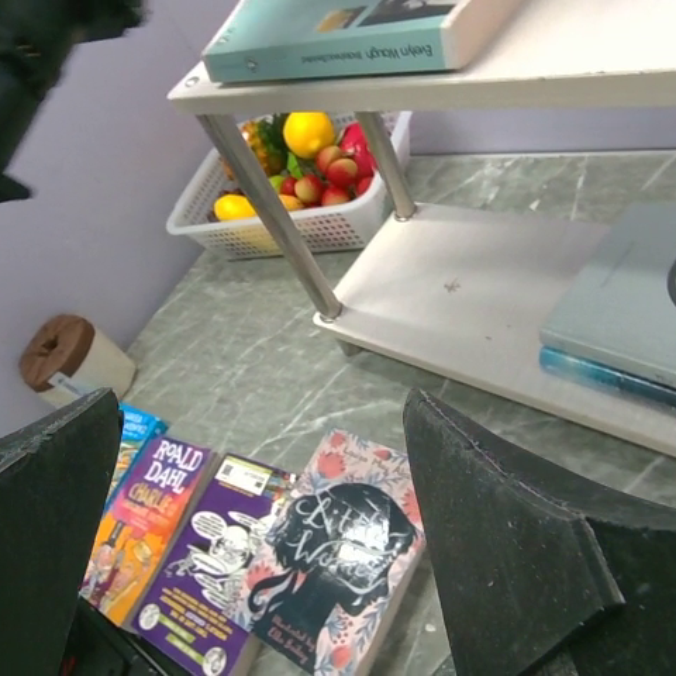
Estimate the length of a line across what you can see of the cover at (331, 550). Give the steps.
True span ≈ 12.2 cm
Endpoints: (276, 522), (398, 585)
Span in the image = √((398 - 276)² + (585 - 522)²) = 137 px
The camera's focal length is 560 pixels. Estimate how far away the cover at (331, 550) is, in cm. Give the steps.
Depth = focal length · true span / span in the image = 560 · 12.2 / 137 = 49.9 cm
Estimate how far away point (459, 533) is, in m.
0.103
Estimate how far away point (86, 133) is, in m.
0.797
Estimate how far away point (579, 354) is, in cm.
41.4
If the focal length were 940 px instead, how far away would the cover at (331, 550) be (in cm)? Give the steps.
Depth = focal length · true span / span in the image = 940 · 12.2 / 137 = 83.7 cm
